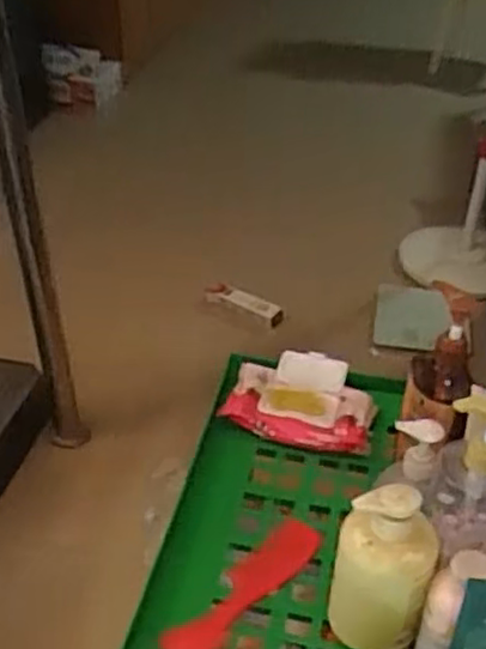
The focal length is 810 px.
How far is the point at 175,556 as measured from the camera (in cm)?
82.5

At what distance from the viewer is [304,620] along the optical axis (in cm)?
78.1

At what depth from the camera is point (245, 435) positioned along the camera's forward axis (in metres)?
0.990

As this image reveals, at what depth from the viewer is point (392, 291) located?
2.322m

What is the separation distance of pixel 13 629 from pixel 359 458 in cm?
95.5

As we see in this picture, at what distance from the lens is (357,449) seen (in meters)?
0.956

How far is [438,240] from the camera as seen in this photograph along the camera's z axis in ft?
8.448

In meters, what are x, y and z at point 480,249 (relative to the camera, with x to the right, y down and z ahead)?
(0.701, -0.215, 2.405)

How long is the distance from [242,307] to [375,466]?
1.384 meters

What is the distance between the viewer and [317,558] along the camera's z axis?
0.832 metres

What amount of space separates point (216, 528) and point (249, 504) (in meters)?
0.055

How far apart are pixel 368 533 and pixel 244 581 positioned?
0.196m

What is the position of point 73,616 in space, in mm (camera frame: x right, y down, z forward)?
(-331, 567, 1540)

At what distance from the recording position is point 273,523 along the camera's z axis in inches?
34.76

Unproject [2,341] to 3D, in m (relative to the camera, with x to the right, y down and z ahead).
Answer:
(-0.520, 0.045, 1.826)

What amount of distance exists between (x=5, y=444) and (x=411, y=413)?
125.0 cm

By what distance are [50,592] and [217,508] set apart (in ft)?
2.784

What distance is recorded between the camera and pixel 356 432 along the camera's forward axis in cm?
96.7
